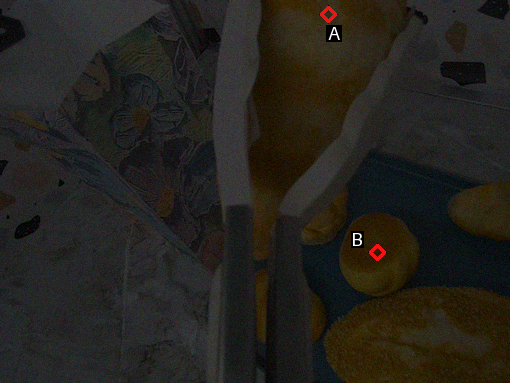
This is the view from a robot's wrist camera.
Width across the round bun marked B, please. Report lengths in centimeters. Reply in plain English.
Best guess: 7cm.

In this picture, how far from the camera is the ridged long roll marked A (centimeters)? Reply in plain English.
It's about 13cm away.

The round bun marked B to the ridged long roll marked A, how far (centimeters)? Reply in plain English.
Roughly 24cm in a straight line.

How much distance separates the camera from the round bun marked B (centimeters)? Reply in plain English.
Roughly 33cm.

